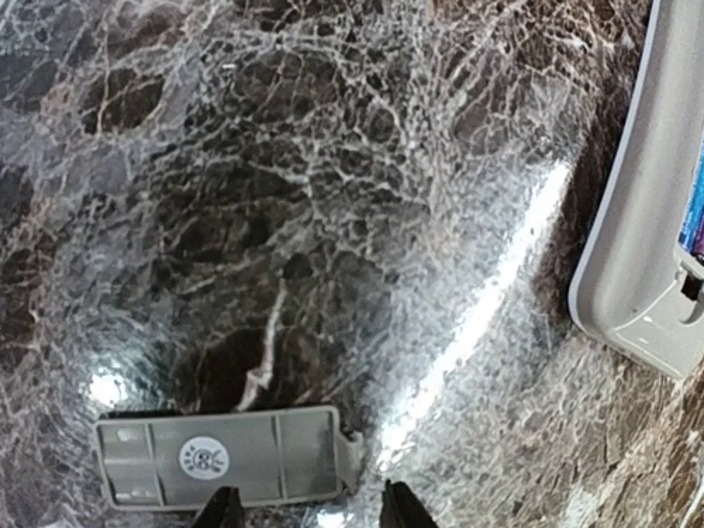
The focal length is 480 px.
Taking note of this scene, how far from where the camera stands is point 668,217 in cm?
9.7

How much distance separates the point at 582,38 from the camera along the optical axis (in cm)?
11.3

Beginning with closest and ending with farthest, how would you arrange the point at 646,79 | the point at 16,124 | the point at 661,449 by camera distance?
the point at 16,124 → the point at 646,79 → the point at 661,449

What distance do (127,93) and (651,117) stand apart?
0.408ft

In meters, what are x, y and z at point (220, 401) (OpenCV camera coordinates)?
(-0.028, 0.031, 0.101)

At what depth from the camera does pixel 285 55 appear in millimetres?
98

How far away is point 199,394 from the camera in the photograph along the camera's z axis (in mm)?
100

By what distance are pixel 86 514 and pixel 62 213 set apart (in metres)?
0.074

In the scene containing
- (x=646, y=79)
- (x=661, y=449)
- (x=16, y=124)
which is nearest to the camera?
(x=16, y=124)

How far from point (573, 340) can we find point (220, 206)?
0.094m

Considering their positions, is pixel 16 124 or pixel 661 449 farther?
pixel 661 449

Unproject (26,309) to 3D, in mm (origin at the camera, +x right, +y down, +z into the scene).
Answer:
(-72, 11, 90)

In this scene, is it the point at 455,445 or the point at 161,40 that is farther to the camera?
the point at 455,445

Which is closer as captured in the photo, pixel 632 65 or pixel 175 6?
pixel 175 6

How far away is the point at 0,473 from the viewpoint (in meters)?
0.091

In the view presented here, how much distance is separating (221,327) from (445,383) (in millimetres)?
53

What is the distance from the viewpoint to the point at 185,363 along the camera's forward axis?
99 millimetres

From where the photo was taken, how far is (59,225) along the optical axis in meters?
0.091

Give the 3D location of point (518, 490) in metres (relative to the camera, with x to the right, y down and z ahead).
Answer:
(0.047, 0.062, 0.118)

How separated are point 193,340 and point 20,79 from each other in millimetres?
73

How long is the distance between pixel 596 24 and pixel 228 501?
5.83 inches

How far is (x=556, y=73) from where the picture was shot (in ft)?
0.366

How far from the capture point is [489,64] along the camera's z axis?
107 millimetres
